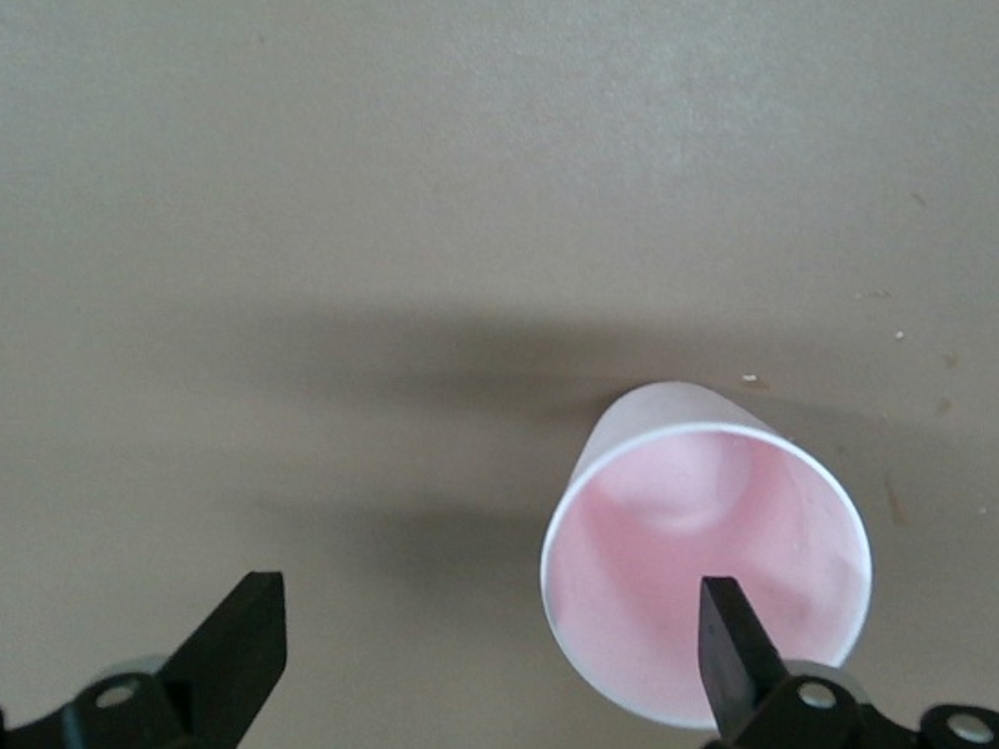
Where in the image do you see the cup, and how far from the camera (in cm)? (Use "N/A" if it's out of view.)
column 704, row 551, 23.2 cm
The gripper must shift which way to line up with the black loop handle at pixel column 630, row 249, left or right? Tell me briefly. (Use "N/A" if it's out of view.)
N/A
